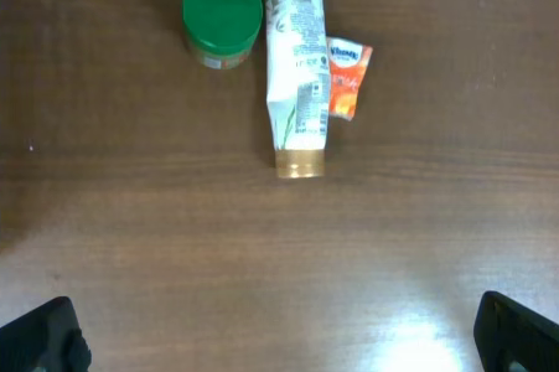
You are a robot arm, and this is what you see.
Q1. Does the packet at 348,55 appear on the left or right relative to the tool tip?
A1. right

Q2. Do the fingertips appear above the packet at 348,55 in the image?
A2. no

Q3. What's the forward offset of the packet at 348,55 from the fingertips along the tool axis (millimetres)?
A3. 348

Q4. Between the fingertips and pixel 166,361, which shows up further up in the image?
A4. the fingertips

